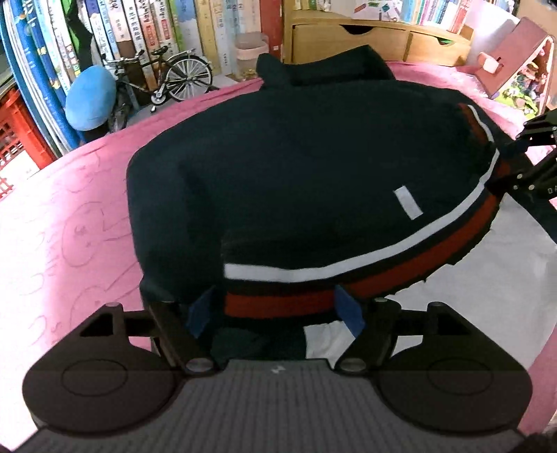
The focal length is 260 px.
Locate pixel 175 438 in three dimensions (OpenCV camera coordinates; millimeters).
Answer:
(-19, 39, 34)

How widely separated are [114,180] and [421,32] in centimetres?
53.5

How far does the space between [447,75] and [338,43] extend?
249 millimetres

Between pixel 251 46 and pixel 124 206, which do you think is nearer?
pixel 124 206

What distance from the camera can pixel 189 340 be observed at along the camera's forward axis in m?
0.070

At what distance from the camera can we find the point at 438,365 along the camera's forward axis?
0.167 feet

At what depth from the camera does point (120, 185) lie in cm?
21.3

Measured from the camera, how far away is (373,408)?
0.043 meters

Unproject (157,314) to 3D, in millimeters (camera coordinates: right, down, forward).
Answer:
(-43, 30, 82)

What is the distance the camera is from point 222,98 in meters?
0.282

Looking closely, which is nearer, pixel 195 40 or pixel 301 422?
pixel 301 422

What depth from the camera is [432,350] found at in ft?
0.187

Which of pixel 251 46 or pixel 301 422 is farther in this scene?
pixel 251 46

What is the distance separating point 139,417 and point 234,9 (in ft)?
1.299

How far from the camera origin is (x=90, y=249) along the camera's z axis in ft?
0.577

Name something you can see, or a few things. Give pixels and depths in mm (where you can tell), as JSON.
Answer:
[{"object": "pink toy house", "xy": [515, 59]}, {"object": "model bicycle", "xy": [163, 80], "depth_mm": 267}, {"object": "blue plush", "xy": [91, 97], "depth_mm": 202}, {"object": "pink cloth", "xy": [70, 216], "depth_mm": 194}, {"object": "dark navy sweater", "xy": [296, 156]}, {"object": "striped hem", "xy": [278, 303]}]

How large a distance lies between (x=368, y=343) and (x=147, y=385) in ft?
0.197

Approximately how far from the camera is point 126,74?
0.248 metres
